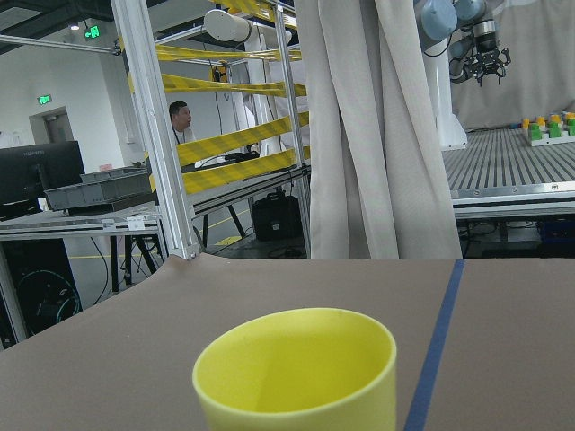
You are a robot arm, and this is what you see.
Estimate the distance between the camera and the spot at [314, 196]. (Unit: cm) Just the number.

107.9

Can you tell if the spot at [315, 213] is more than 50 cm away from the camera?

yep

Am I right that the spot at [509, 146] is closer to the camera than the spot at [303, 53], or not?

nope

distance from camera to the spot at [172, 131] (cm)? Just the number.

61.1

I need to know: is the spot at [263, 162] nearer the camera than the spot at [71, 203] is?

nope

